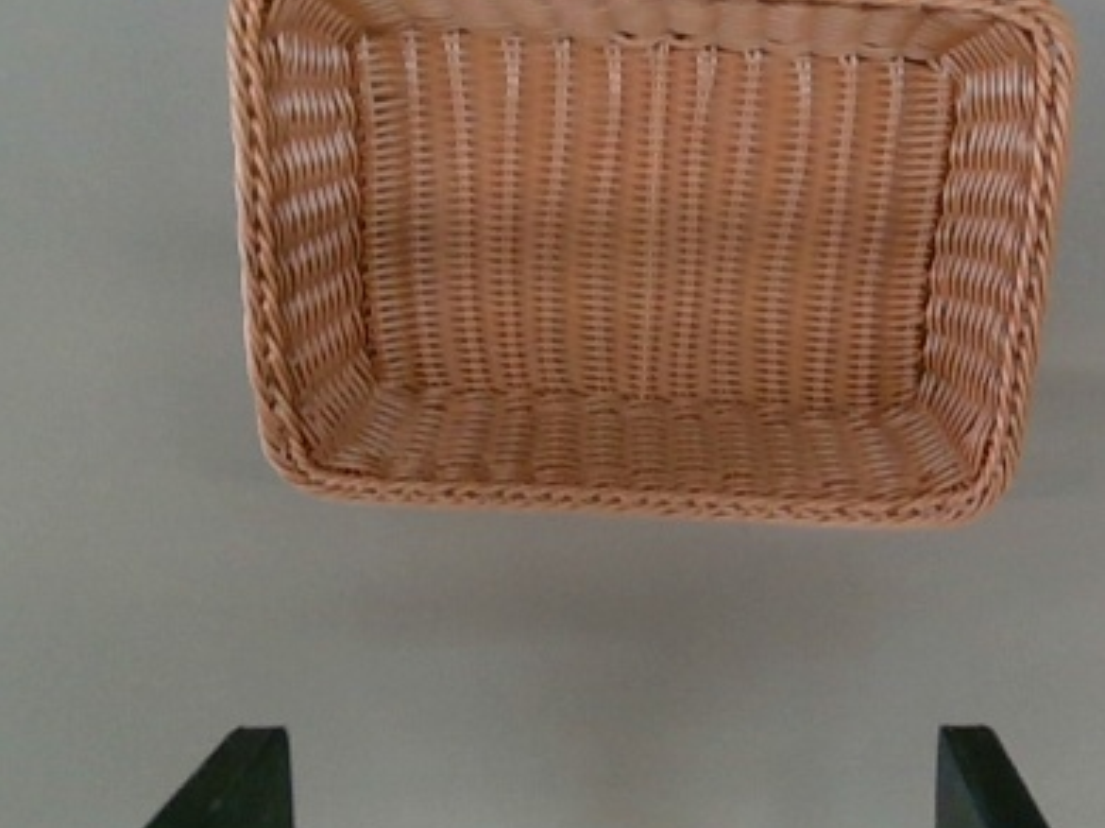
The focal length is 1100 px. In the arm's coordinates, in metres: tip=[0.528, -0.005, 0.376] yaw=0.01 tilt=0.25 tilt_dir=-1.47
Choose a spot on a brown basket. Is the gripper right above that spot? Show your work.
Brown basket: pixel (650, 222)
Spot straight below the gripper: (645, 206)
Gap right in the image ≈ 0.003 m
Gap up in the image ≈ -0.008 m
Image right, in the arm's axes = (cos(yaw), sin(yaw)) = (cos(0.01), sin(0.01)) = (1.000, 0.010)
Image up, in the arm's axes = (-sin(yaw), cos(yaw)) = (-0.010, 1.000)
Move = gap right × image right + gap up × image up = 0.003 × (1.000, 0.010) + (-0.008) × (-0.010, 1.000) = (0.003, -0.008) m
Target = tip + move = (0.528, -0.005) + (0.003, -0.008) = (0.531, -0.013) m
Length of the move = √(0.003² + (-0.008)²) = 0.009 m
Lined up (within 0.02 m)? 0.009 < 0.02, so yes
